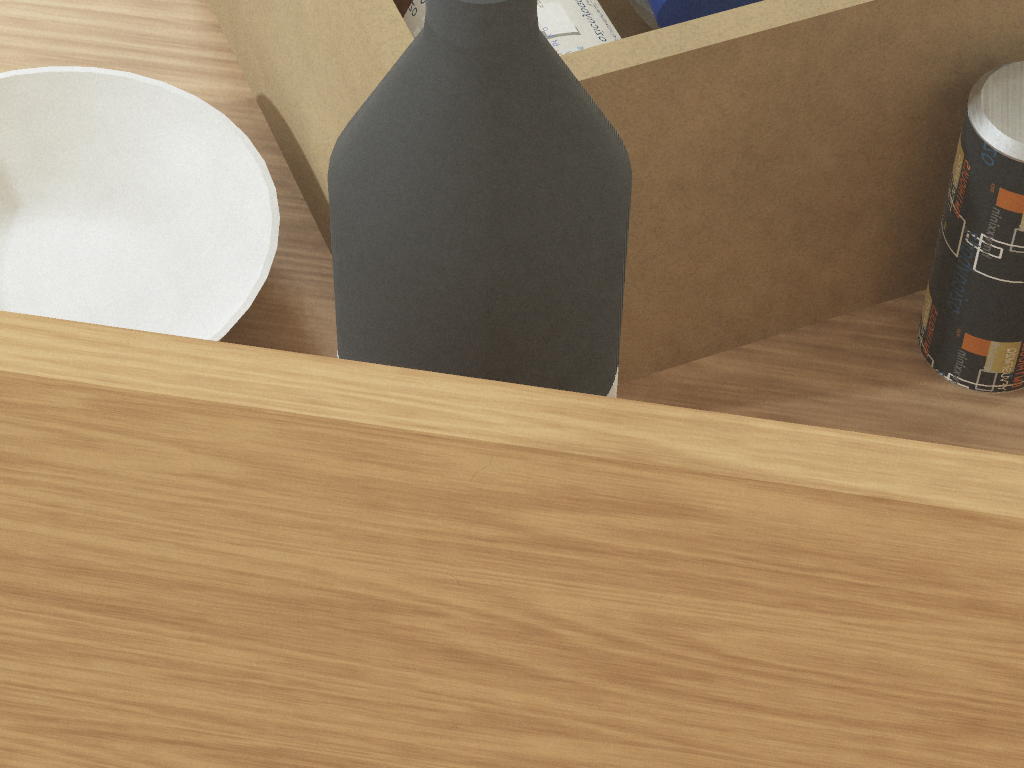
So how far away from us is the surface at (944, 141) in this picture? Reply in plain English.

36.9 inches, roughly.

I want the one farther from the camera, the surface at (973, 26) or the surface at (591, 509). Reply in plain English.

Looks like the surface at (973, 26).

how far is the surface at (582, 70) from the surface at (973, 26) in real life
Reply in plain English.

Around 6.1 inches, point to point.

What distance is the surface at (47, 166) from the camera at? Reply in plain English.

That's 40.3 inches.

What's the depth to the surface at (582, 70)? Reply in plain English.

Estimated at 32.9 inches.

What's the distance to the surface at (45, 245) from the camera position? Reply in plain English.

39.6 inches, roughly.

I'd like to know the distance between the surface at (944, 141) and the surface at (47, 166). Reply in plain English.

roughly 14.4 inches

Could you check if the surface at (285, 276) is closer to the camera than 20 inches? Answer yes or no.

no

